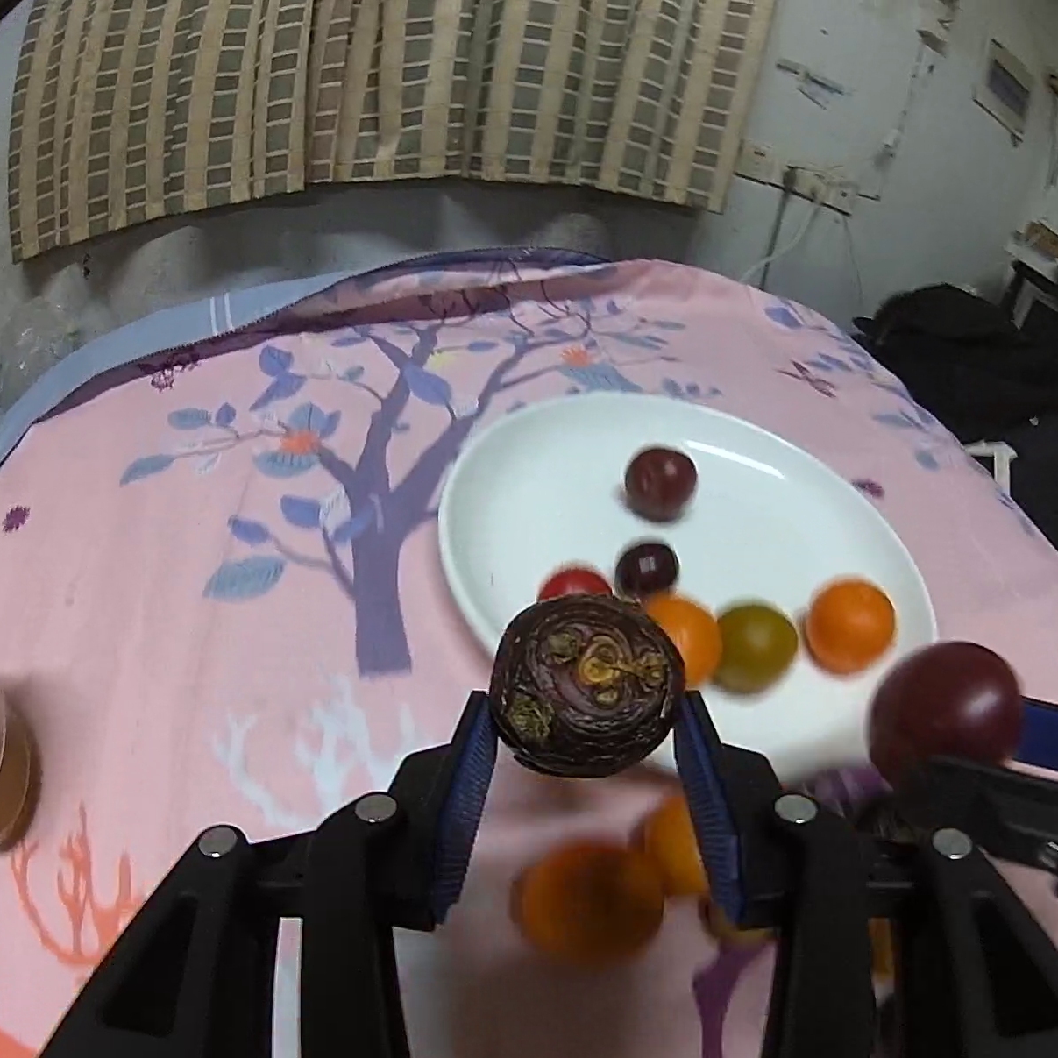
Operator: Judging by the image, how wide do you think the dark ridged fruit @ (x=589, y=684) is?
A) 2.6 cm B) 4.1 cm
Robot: B) 4.1 cm
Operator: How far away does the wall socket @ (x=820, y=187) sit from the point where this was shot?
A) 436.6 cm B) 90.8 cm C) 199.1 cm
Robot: B) 90.8 cm
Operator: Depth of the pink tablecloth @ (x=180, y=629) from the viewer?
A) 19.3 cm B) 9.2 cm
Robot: A) 19.3 cm
